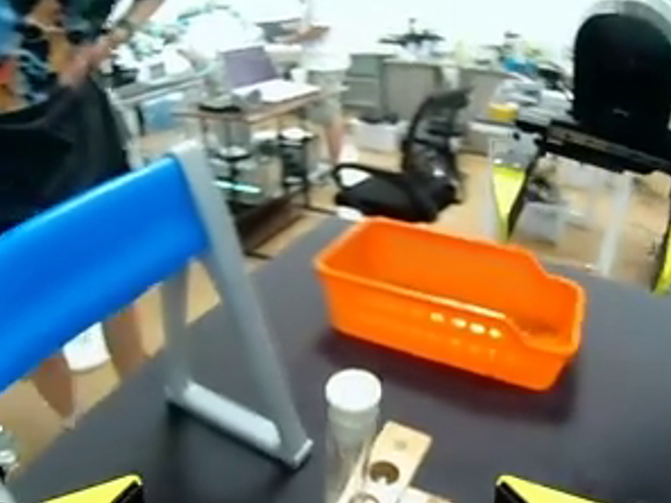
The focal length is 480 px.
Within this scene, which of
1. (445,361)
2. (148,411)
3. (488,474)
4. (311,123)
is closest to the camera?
(488,474)

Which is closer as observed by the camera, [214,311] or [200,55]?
[214,311]

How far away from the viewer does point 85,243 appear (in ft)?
0.797

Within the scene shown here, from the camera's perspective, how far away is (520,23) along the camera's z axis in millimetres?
4303

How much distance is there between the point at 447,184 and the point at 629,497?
5.497 feet

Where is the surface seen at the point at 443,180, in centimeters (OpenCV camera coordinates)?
(43.9, -29.7, 192.6)

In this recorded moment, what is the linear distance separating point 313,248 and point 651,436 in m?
0.547

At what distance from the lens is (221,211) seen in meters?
0.322

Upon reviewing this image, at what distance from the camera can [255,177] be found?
2694 mm

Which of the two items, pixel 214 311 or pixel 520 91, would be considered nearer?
pixel 214 311

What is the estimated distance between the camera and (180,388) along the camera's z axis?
45.3 centimetres

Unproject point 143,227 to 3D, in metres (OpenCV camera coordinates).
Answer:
(-0.116, -0.016, 0.276)

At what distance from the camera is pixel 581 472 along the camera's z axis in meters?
0.371

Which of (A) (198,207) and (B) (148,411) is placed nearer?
(A) (198,207)

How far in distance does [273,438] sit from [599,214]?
10.520 ft

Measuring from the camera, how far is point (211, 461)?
398mm

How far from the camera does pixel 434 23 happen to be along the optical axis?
15.510ft

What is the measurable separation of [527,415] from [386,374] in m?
0.156

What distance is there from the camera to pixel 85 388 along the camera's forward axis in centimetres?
158.3

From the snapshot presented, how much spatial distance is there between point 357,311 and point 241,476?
0.226 meters

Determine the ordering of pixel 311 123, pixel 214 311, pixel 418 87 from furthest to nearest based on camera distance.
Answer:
1. pixel 418 87
2. pixel 311 123
3. pixel 214 311

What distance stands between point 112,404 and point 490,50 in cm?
418.6

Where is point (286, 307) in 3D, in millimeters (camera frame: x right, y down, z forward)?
(-62, 71, 615)
